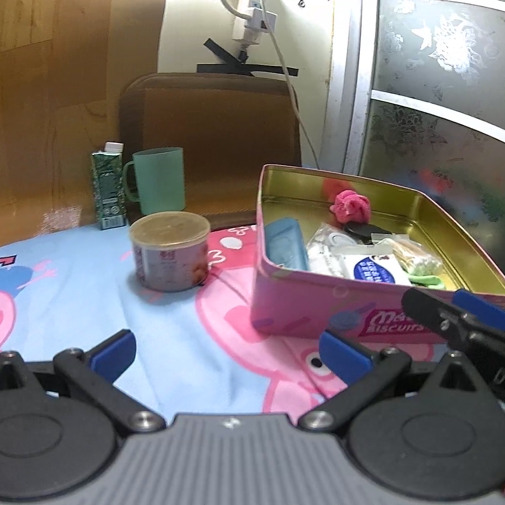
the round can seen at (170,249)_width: 76 mm.
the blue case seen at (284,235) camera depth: 321 mm.
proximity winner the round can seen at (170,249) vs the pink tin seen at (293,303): The pink tin.
